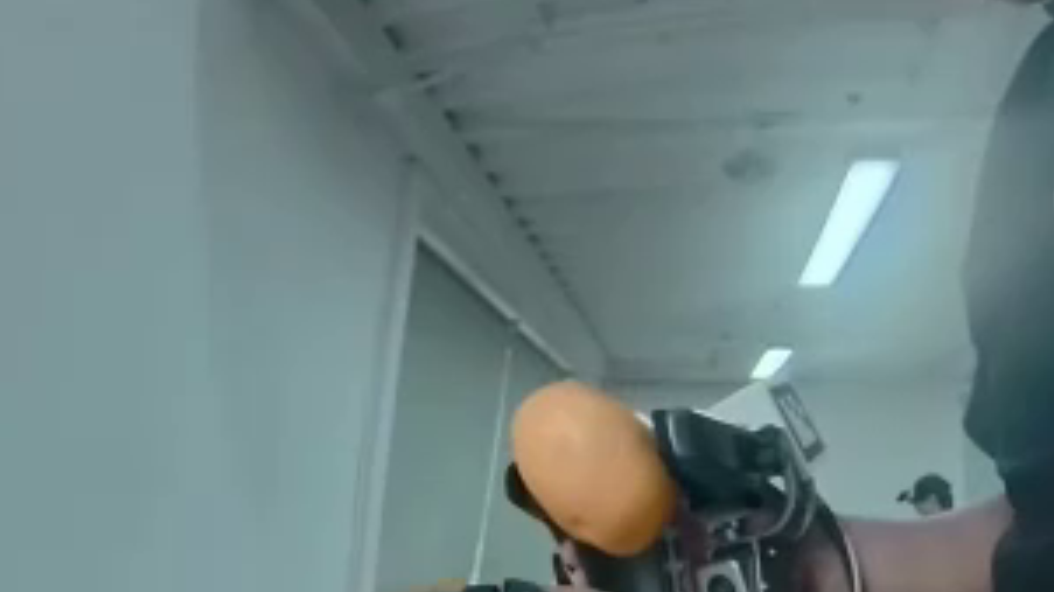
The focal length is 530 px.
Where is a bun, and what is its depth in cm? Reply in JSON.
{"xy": [583, 467], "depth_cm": 22.1}
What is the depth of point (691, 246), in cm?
255.6
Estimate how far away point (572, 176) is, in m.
2.204
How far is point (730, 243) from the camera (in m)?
2.471
